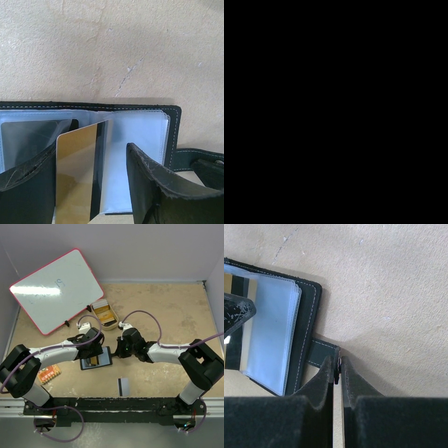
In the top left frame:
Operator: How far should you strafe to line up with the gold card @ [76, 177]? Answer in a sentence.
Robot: The side-to-side move that centers the gripper on the gold card @ [76, 177] is 0.4 inches left.
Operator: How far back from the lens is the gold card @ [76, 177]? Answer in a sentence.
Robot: The camera is separated from the gold card @ [76, 177] by 5.1 inches.
